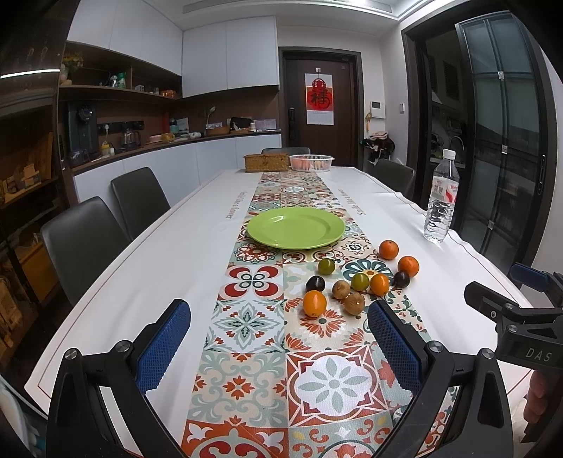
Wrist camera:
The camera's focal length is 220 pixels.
Depth to the spot at (205,62), please.
Options: 4.61 metres | 2.67 metres | 1.54 metres | 7.99 metres

1.54 metres

which of the spot at (363,310) and the spot at (318,89) does the camera see from farther away
Options: the spot at (318,89) | the spot at (363,310)

the spot at (318,89)

In the actual world, the spot at (318,89) is how far from the spot at (438,159)?
Options: 0.74 metres | 1.60 metres | 0.34 metres

1.60 metres

Distance from the spot at (363,310) to the spot at (205,62)?
Options: 5.28 metres | 2.42 metres

2.42 metres

camera to the spot at (438,159) longer than camera to the spot at (286,365)?
Options: No | Yes

Yes

Between the spot at (284,89) and the spot at (277,146), how far is it?
Options: 0.78 metres | 1.47 metres

0.78 metres

